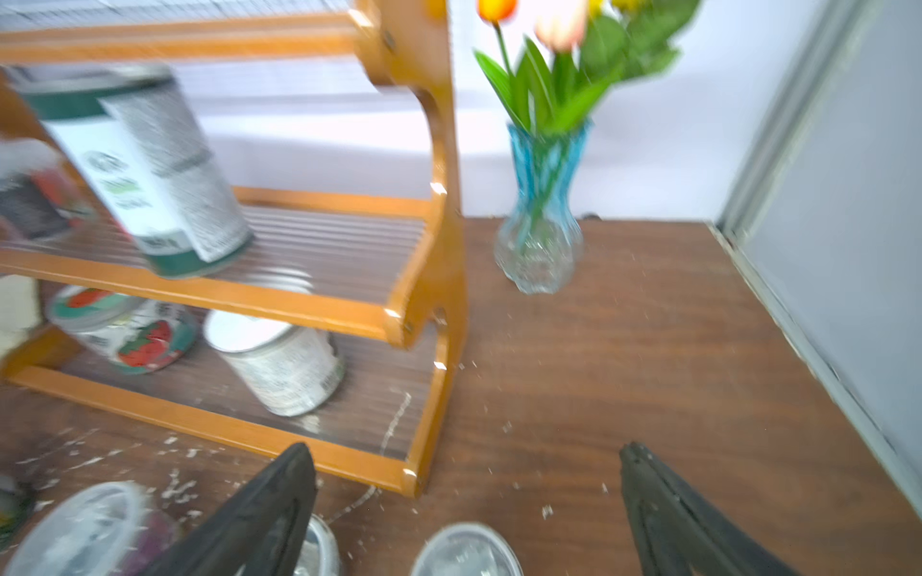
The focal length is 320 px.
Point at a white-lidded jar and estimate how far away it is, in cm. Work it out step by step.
Pixel: (289, 366)
Edges: (221, 355), (340, 381)
Size in the image = √((340 − 221)² + (381 − 355)²) = 122 px
Physical size ≈ 10.6 cm
Distance from the camera = focal length × physical size ÷ size in the image = 320 × 10.6 ÷ 122 = 27.8 cm
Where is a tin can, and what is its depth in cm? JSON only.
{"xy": [120, 121], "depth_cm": 18.5}
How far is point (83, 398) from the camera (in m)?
0.337
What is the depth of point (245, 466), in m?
0.301
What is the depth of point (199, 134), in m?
0.222
